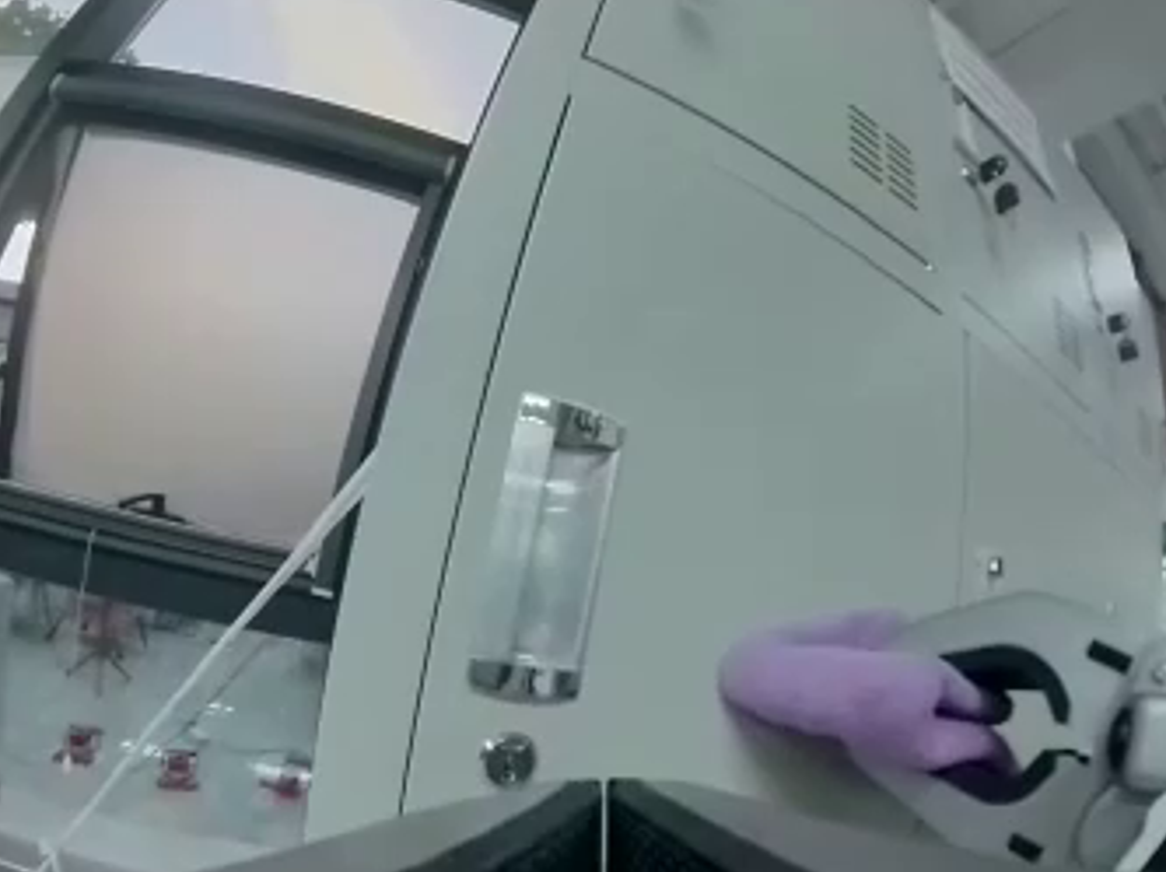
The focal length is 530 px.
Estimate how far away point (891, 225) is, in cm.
28.5
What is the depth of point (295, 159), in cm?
82.4
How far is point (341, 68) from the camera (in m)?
0.896
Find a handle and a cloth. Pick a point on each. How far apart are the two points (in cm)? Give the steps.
Handle: at (547, 544), depth: about 18.6 cm
Cloth: at (859, 688), depth: about 16.0 cm
Difference across the image: about 11.4 cm
Depth difference = 18.6 - 16.0 = 2.6 cm
Total distance = sqrt(difference across the image^2 + depth difference^2) = sqrt(11.4^2 + 2.6^2) = 11.7 cm
